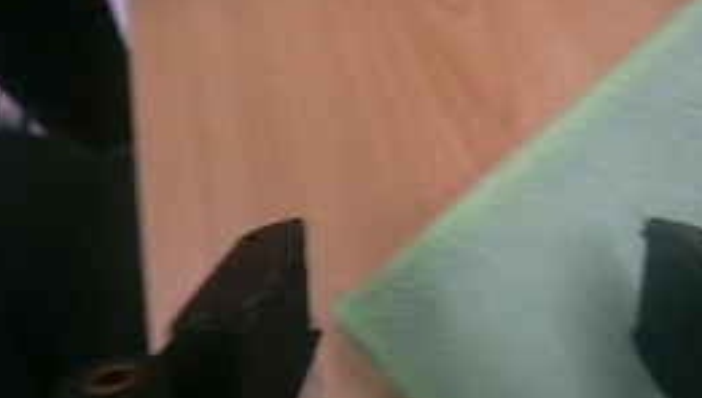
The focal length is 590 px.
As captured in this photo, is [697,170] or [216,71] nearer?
[697,170]

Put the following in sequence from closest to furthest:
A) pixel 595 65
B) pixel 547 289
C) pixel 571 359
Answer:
pixel 571 359
pixel 547 289
pixel 595 65

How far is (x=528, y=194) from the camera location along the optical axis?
0.437ft

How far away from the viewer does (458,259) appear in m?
0.13

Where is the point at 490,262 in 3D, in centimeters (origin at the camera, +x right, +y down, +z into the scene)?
(3.1, 1.4, 12.8)

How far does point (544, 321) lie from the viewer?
4.17 inches

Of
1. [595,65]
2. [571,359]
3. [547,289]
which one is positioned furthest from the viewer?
[595,65]

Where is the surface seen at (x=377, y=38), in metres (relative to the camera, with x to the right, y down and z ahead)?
(0.008, -0.046, 0.171)

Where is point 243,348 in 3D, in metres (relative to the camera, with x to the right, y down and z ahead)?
(-0.012, 0.017, 0.067)

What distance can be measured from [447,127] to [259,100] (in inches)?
2.24

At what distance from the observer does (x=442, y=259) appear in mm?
132

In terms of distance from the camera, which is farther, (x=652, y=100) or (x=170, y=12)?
(x=170, y=12)

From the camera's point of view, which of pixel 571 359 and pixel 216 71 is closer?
pixel 571 359

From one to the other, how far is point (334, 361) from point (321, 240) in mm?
30

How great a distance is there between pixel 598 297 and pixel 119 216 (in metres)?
0.14

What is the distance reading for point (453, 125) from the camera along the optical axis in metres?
0.15

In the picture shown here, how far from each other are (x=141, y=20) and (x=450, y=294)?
145mm

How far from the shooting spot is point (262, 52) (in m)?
0.18

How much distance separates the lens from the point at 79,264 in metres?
0.17

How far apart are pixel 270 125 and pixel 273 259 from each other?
89 millimetres

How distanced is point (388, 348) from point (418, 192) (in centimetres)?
3.9

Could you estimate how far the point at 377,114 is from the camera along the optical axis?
158mm

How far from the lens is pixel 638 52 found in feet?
0.47
